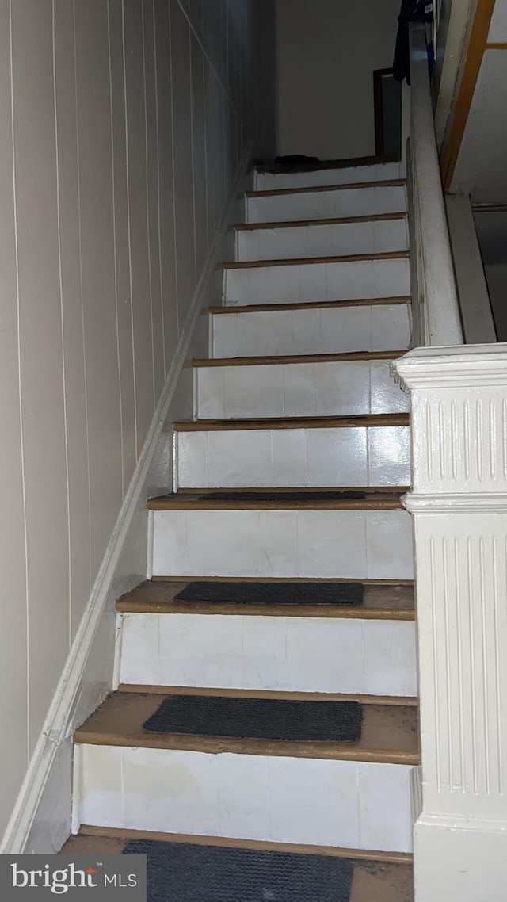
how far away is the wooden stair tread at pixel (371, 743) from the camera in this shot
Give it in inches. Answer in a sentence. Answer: The range from the camera to the wooden stair tread at pixel (371, 743) is 102.7 inches.
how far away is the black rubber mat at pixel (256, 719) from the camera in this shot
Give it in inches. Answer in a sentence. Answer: The range from the camera to the black rubber mat at pixel (256, 719) is 109.4 inches.
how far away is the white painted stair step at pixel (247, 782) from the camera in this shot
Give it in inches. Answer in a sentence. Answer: The range from the camera to the white painted stair step at pixel (247, 782) is 104.7 inches.
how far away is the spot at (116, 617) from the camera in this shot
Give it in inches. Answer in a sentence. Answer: The range from the camera to the spot at (116, 617) is 120.2 inches.
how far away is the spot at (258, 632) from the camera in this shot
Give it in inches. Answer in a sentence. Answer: The range from the camera to the spot at (258, 632) is 116.0 inches.
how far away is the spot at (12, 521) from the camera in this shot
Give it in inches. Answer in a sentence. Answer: The range from the camera to the spot at (12, 521) is 97.6 inches.
